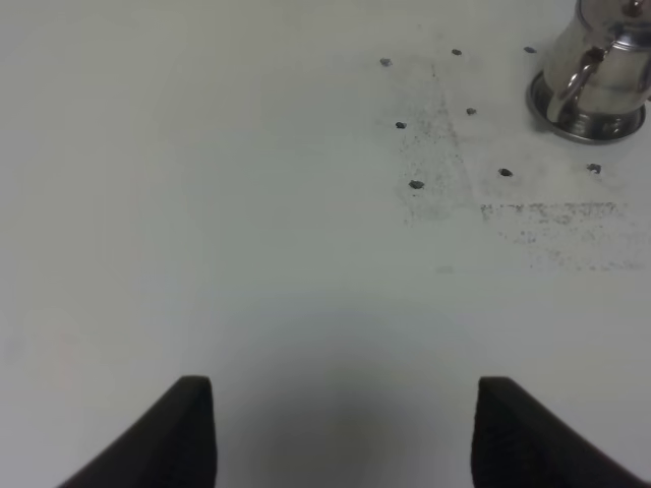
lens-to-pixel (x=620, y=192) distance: 47 centimetres
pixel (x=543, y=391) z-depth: 37 centimetres
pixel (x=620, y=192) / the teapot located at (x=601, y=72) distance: 9 centimetres
